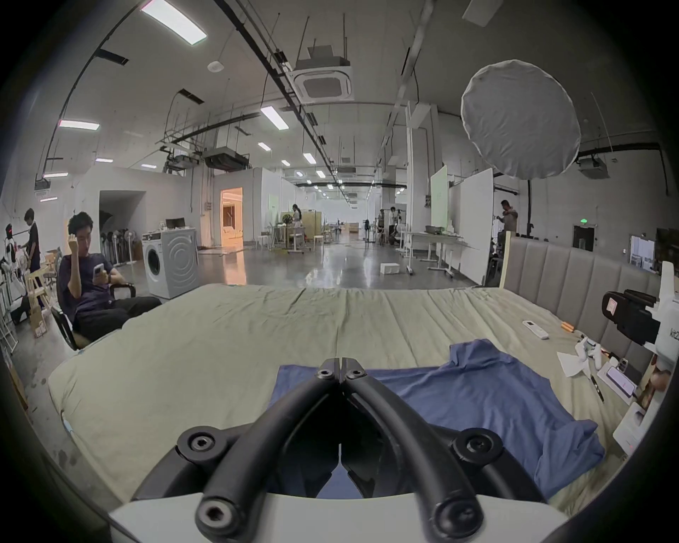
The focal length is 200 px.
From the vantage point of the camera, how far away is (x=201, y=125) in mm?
4621

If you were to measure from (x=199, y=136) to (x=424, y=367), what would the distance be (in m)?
8.68

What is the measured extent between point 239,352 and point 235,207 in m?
7.78

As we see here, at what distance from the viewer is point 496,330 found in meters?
0.60

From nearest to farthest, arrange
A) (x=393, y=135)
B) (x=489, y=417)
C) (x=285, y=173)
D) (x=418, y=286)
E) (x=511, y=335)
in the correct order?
1. (x=489, y=417)
2. (x=511, y=335)
3. (x=418, y=286)
4. (x=393, y=135)
5. (x=285, y=173)

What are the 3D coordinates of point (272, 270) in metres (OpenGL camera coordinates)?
(-1.291, 0.030, -3.753)

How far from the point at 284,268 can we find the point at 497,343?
12.724 feet

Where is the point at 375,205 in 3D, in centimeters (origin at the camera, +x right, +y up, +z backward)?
(134.3, 256.3, -732.1)

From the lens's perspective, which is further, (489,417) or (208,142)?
(208,142)

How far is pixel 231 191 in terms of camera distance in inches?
258.26

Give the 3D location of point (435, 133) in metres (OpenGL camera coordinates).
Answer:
(3.089, 4.492, -5.013)

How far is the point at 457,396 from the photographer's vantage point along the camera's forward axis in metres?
0.35

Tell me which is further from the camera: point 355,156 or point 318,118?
point 355,156

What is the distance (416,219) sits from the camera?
5.57 metres

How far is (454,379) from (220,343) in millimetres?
668

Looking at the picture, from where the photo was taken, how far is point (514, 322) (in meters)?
0.63

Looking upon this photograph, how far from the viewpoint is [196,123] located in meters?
4.42

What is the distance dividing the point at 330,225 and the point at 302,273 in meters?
4.03

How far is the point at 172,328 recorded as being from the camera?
0.57 metres

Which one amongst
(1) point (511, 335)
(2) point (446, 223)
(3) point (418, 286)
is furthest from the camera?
(2) point (446, 223)

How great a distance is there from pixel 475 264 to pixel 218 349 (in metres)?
3.35

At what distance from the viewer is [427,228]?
146.45 inches

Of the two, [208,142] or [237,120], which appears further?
[208,142]
